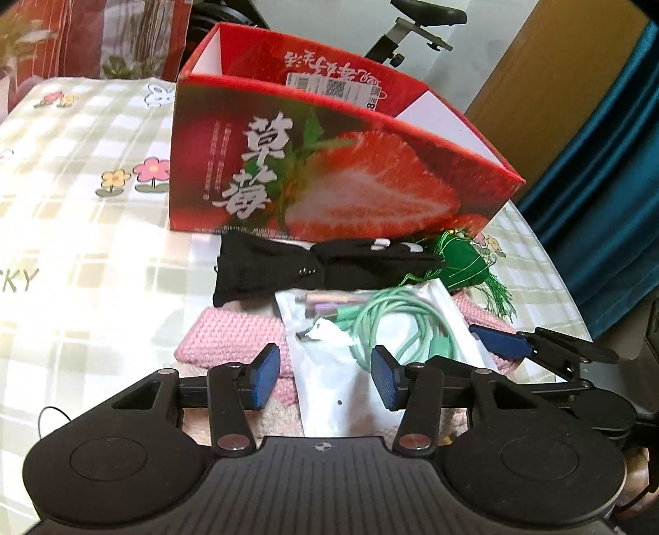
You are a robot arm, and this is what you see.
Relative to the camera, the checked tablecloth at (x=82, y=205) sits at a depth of 203 millimeters.
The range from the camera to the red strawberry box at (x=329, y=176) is 212 millimeters.
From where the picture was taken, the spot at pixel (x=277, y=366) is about 139 millimeters away.
